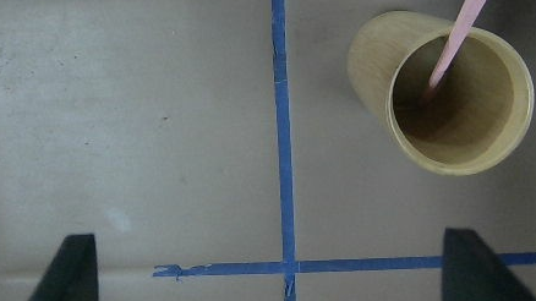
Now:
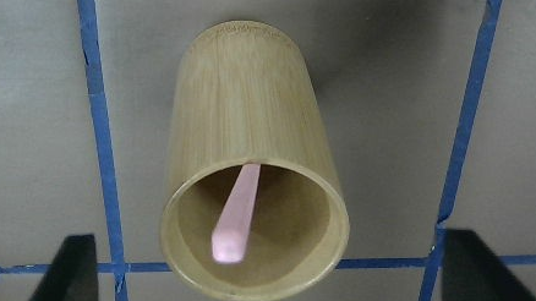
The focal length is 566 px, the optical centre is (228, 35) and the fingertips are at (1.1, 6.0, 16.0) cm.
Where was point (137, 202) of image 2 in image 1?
[309, 191]
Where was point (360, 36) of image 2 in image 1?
[495, 17]
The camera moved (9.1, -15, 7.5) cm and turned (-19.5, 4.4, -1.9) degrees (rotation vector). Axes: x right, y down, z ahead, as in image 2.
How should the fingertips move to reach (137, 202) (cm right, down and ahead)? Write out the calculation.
Same point in image 1: (309, 191)
Lens distortion: small
Without the rotation = (309, 191) rotated by (19.5, -4.4, 1.9) degrees = (261, -4)
Parallax in y = -4 - 202 = -206 px
Pixels from centre = -4 - 35 = -39 px
Depth = (focal length × move down - pixels from centre × move ahead) / parallax = (566 × (-15) - (-39) × 7.5) / (-206) = (-8490 - (-292.5)) / (-206) = -8197.5 / (-206) = 39.8 cm
Right of the camera = (x - centre x) × depth / focal length = (137 - 228) × 39.8 / 566 = -6.4 cm
Down from the camera = (y - centre y) × depth / focal length = (202 - 35) × 39.8 / 566 = 11.7 cm
Offset = (right, down, depth) - fingertips = (-6.4, 11.7, 39.8) - (1.1, 6.0, 16.0) = (-7.5, 5.7, 23.8) cm
Between the fingers? no
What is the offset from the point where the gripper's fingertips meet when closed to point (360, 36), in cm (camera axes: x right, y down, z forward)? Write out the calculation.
Same point in image 1: (495, 17)
Lens distortion: small
Without the rotation = (495, 17) rotated by (19.5, -4.4, 1.9) degrees = (463, -173)
Parallax in y = -173 - 36 = -209 px
Pixels from centre = -173 - 35 = -208 px
Depth = (focal length × move down - pixels from centre × move ahead) / parallax = (566 × (-15) - (-208) × 7.5) / (-209) = (-8490 - (-1560)) / (-209) = -6930 / (-209) = 33.2 cm
Right of the camera = (x - centre x) × depth / focal length = (360 - 228) × 33.2 / 566 = 7.7 cm
Down from the camera = (y - centre y) × depth / focal length = (36 - 35) × 33.2 / 566 = 0.1 cm
Offset = (right, down, depth) - fingertips = (7.7, 0.1, 33.2) - (1.1, 6.0, 16.0) = (6.6, -5.9, 17.2) cm
Between the fingers? no
